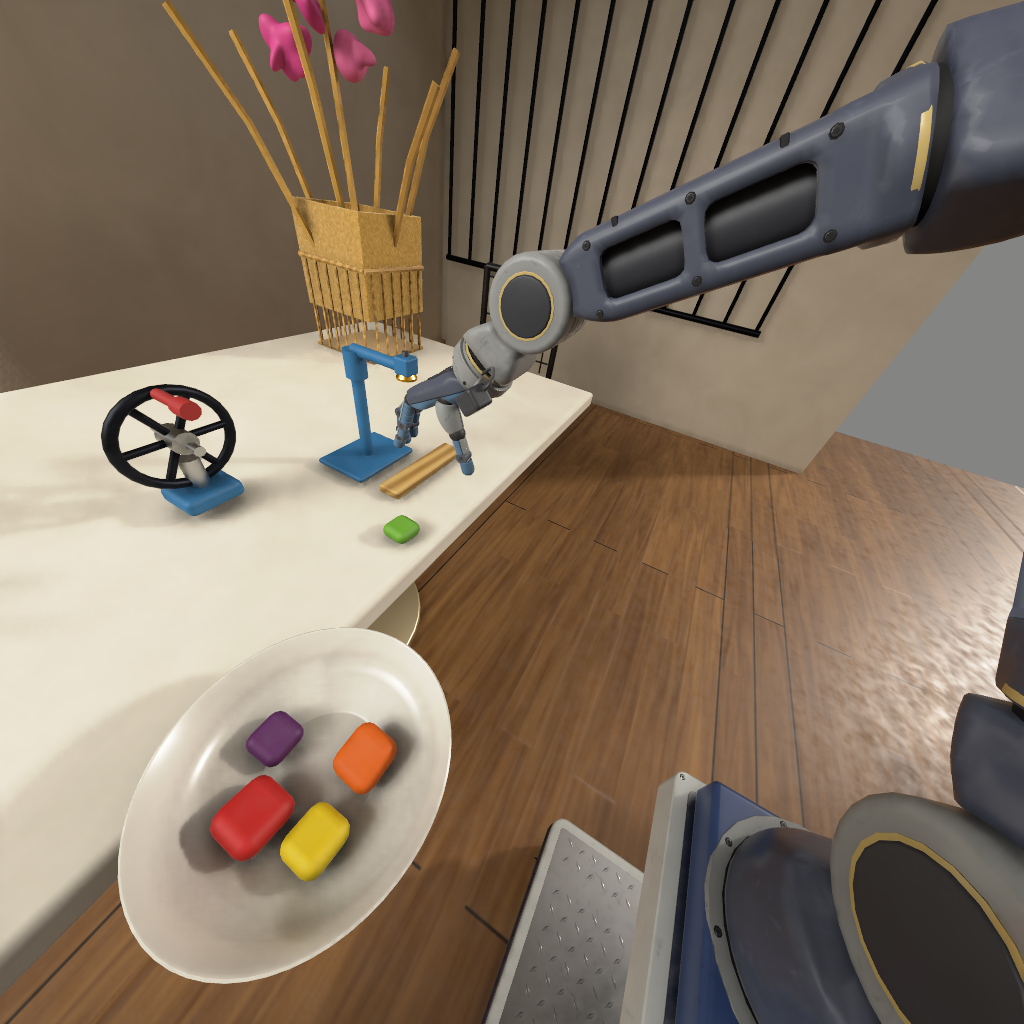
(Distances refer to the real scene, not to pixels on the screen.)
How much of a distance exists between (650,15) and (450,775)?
3.662m

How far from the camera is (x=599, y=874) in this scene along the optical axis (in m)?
0.778

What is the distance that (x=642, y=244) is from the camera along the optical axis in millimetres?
238

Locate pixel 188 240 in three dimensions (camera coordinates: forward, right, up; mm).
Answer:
(1681, -1514, 1271)

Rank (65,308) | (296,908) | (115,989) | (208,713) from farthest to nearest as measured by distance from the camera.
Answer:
(65,308) → (115,989) → (208,713) → (296,908)

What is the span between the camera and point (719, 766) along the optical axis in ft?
3.726

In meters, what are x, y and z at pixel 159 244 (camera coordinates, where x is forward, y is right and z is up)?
(1.604, -1.574, 1.194)

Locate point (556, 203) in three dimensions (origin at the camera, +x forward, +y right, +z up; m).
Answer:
(2.566, 0.318, 2.204)

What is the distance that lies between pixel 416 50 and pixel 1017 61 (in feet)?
11.522

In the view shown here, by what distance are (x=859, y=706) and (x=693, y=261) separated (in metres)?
1.879

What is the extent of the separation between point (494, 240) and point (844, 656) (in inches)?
134.27

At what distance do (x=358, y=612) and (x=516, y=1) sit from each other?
358.2 cm

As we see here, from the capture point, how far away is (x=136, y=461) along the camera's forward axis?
0.690 metres

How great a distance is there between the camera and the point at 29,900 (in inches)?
11.36

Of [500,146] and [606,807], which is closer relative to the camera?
[606,807]

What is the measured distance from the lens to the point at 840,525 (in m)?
2.281

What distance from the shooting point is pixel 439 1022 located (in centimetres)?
71.5

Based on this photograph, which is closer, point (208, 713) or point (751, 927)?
point (751, 927)

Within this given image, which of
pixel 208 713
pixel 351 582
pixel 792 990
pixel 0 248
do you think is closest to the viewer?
pixel 792 990

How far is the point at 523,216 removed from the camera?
2.703 m

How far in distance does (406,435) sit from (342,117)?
1.208 meters

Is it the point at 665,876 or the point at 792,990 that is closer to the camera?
the point at 792,990

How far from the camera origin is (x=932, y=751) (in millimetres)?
1268
